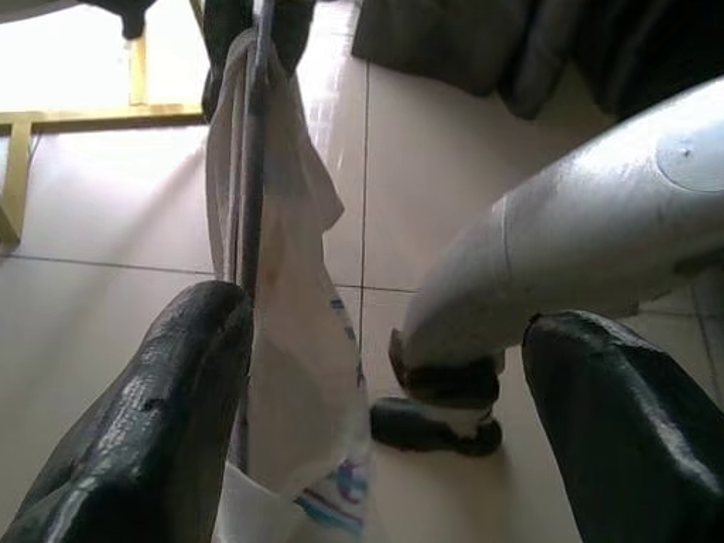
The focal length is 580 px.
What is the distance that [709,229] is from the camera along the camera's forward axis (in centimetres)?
25.0

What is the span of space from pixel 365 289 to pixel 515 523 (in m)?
0.41

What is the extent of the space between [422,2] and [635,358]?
1096 millimetres

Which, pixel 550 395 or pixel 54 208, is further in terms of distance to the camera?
pixel 54 208

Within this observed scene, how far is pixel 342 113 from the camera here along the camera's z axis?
108.7cm

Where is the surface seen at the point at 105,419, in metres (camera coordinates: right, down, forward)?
(-0.028, 0.016, 0.062)

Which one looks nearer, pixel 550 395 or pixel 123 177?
pixel 550 395

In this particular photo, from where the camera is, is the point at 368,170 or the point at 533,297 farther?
the point at 368,170

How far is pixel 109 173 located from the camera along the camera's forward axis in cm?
94.6

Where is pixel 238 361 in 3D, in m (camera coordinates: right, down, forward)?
(-0.020, 0.014, 0.089)

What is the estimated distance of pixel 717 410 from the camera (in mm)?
69

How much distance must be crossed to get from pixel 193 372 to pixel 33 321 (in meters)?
0.89

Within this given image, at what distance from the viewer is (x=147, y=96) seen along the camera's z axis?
1.03m

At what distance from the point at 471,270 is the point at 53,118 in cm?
91.2

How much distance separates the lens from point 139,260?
0.89 metres

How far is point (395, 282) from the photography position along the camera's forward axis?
934 mm

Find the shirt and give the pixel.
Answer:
(296,349)

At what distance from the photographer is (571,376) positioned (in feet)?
0.29
